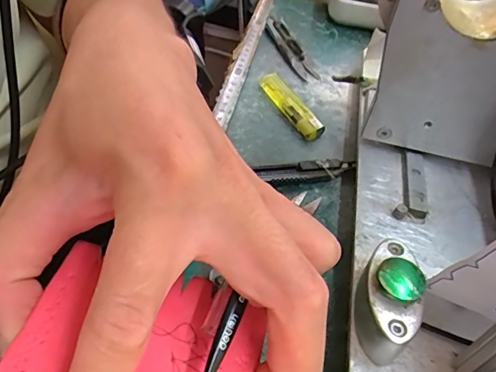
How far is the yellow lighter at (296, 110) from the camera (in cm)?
37.6
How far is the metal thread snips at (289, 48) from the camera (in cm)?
43.9
